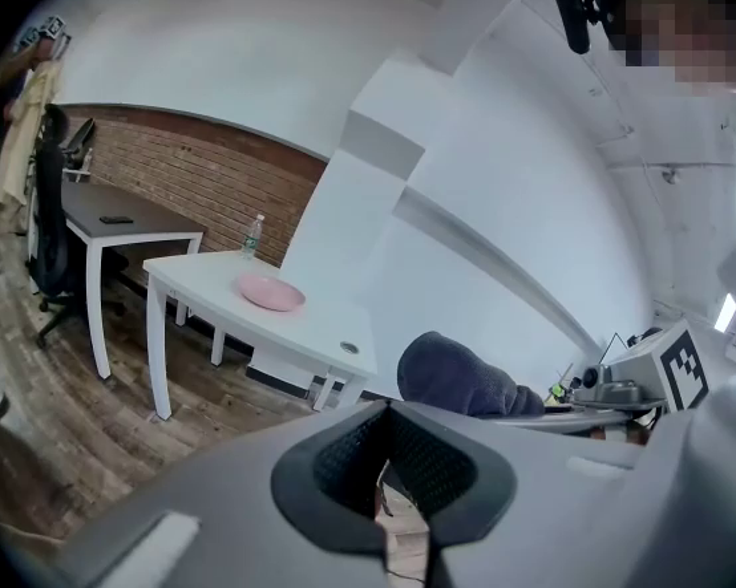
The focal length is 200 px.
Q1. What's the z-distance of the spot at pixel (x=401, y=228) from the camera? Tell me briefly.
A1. Maybe 1.25 meters.

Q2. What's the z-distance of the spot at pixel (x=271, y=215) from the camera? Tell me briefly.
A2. Maybe 1.18 meters.

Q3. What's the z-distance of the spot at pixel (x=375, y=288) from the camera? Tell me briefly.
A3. Maybe 1.32 meters.

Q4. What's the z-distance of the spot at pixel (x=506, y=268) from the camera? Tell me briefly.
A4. Maybe 1.36 meters.

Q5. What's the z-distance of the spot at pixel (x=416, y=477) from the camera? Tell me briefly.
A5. Maybe 0.07 meters.

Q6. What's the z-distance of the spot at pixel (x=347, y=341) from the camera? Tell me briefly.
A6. Maybe 0.64 meters.

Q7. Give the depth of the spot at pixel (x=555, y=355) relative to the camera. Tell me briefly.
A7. 1.61 meters.

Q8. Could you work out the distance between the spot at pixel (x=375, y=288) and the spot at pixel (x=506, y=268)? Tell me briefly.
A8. Somewhere around 1.05 meters.

